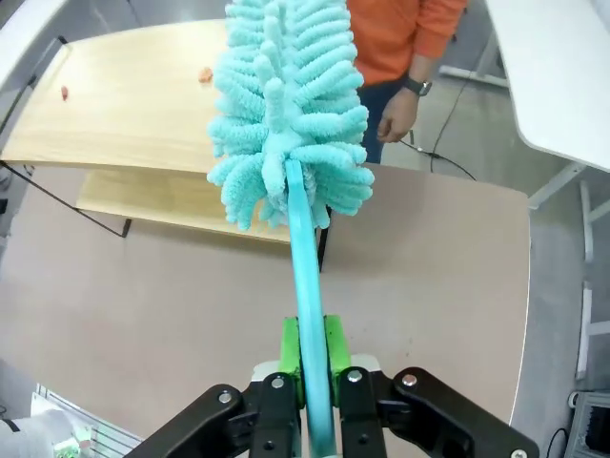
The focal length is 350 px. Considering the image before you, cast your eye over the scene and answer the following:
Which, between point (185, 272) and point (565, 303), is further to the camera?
point (565, 303)

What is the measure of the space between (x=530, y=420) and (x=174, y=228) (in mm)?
1584

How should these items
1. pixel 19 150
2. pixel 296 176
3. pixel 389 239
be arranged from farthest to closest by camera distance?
1. pixel 389 239
2. pixel 19 150
3. pixel 296 176

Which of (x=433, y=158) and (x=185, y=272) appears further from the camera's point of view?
(x=433, y=158)

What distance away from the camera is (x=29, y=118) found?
0.320m

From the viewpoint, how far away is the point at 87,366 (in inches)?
21.79

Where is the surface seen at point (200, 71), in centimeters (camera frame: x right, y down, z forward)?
(-10.4, -16.3, 30.3)

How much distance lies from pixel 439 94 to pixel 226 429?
1.913m

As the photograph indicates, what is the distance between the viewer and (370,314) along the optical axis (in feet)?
1.778

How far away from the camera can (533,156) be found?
58.82 inches

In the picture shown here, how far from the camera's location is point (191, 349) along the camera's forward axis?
21.66 inches

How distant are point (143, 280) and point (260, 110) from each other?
1.792ft

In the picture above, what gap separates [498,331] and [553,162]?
58.36 inches

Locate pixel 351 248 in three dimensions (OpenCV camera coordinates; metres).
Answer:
(0.077, 0.022, 0.580)

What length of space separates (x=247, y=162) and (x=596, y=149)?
2.810ft

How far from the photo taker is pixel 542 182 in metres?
1.442

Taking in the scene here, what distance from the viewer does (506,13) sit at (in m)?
0.731

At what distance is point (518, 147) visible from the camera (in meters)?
1.519

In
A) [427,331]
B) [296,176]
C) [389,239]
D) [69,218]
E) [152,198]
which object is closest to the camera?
[296,176]

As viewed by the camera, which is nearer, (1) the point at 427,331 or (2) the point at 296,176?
(2) the point at 296,176

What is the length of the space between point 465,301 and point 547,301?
44.88 inches

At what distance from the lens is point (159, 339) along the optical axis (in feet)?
1.838

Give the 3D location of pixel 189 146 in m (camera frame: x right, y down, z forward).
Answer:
(-0.099, -0.076, 0.275)
